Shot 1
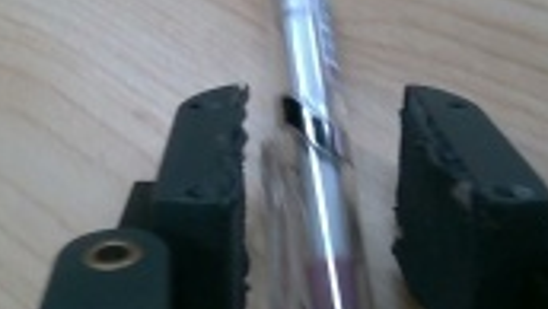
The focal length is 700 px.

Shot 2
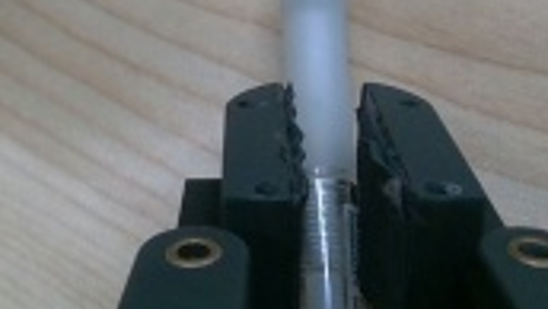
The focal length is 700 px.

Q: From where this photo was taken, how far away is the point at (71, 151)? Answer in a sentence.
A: From where the picture was taken, the point at (71, 151) is about 120mm away.
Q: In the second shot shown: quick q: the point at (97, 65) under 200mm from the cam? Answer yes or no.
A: Yes.
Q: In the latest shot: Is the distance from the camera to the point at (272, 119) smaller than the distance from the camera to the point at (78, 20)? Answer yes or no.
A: Yes.
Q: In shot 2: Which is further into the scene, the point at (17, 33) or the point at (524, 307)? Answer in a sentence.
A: Measured from the camera, the farther of the point at (17, 33) and the point at (524, 307) is the point at (17, 33).
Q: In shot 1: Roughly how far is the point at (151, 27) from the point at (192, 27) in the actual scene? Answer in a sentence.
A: The actual distance between the point at (151, 27) and the point at (192, 27) is close to 8mm.
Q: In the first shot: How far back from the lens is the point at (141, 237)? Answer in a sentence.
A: In camera coordinates, the point at (141, 237) has a depth of 71mm.
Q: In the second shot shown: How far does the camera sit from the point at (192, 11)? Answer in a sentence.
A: The camera is separated from the point at (192, 11) by 132mm.
